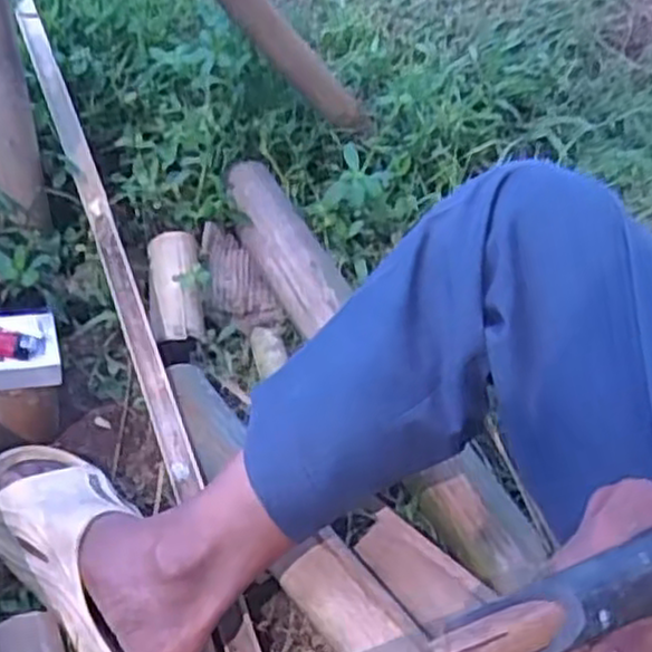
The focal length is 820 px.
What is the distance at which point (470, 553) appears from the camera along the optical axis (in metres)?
0.706

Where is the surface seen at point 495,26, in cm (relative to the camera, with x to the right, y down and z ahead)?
(23.8, -42.1, 123.6)

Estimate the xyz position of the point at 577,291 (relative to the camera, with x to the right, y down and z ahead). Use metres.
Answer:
(0.154, -0.019, 0.519)

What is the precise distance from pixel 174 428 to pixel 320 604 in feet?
0.684

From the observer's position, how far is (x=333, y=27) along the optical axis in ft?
3.863

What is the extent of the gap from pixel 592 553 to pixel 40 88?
81.9 cm

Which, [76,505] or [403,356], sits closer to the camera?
[403,356]

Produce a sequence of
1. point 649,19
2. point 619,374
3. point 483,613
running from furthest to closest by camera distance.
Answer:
point 649,19
point 619,374
point 483,613

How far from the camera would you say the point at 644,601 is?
333mm

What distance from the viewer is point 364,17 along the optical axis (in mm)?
1206

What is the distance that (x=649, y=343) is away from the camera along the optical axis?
50.4 cm

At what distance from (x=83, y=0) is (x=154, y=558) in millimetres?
745

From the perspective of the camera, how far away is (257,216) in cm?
92.6

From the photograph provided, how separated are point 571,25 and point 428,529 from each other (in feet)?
2.828

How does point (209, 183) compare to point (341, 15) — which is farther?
point (341, 15)

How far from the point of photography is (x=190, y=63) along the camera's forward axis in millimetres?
961

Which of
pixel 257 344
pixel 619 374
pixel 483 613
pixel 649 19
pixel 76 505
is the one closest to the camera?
pixel 483 613

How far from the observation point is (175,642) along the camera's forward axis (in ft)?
1.871

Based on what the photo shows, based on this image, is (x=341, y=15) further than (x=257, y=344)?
Yes

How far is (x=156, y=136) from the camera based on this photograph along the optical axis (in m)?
0.979

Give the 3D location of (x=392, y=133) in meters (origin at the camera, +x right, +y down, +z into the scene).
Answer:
(0.077, -0.225, 1.009)

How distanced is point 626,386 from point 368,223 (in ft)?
1.671

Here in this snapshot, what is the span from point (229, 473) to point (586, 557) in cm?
30.1
